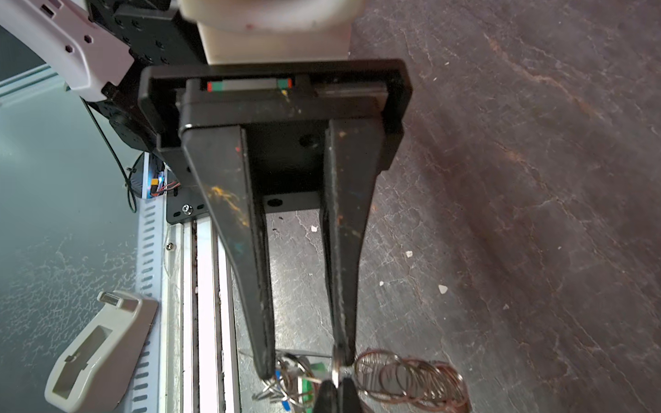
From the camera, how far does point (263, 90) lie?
11.6 cm

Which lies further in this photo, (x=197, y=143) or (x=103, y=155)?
(x=103, y=155)

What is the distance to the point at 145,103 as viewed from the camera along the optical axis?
115 mm

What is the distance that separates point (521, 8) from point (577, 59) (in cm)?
11.0

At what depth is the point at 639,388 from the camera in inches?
9.86

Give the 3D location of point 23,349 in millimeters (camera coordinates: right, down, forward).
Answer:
(-400, 175, 391)

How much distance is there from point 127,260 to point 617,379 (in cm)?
54.8

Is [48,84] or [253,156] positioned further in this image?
[48,84]

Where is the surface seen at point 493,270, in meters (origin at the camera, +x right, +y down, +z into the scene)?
(0.167, 0.062, 0.312)

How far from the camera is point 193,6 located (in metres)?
0.069

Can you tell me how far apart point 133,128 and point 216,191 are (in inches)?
12.15

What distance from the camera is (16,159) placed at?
0.548 m

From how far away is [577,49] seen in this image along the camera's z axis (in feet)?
1.303

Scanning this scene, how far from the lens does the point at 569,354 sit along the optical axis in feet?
0.887

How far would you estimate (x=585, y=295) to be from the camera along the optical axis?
11.26 inches

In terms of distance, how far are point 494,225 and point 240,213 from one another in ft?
1.010

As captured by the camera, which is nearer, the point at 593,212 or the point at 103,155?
the point at 593,212

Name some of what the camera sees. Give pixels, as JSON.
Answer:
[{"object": "keys", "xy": [292, 388]}, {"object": "keyring", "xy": [410, 381]}]
